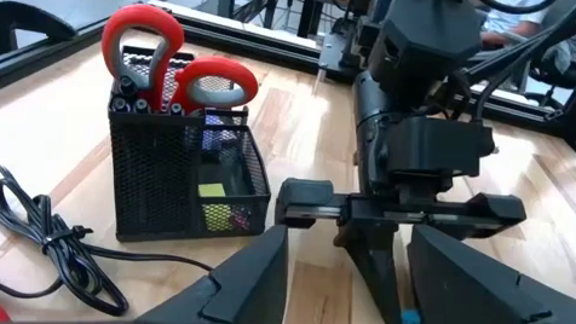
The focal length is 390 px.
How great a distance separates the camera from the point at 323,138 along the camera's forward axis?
1.493 feet

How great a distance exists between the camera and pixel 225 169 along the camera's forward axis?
0.360 meters

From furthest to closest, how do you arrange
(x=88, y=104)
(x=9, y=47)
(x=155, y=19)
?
(x=9, y=47) > (x=88, y=104) > (x=155, y=19)

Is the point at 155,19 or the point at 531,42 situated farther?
the point at 531,42

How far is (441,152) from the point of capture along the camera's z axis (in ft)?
0.737

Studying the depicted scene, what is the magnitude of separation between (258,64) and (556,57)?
3166 millimetres

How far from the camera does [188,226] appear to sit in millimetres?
283

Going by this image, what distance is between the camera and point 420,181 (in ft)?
0.827

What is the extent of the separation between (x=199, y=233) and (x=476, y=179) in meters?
0.325

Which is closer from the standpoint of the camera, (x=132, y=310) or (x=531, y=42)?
(x=132, y=310)

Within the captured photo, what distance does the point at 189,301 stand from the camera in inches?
2.54

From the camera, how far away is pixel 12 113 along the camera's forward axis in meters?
0.383

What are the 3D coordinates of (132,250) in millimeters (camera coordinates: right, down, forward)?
(-105, 61, 272)

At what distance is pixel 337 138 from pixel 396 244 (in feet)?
0.566

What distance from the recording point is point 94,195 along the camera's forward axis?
0.311m

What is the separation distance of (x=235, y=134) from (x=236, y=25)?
39.2 centimetres

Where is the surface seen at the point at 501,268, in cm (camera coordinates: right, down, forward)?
(4.2, 2.1, 7.4)

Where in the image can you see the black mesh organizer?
(154, 186)
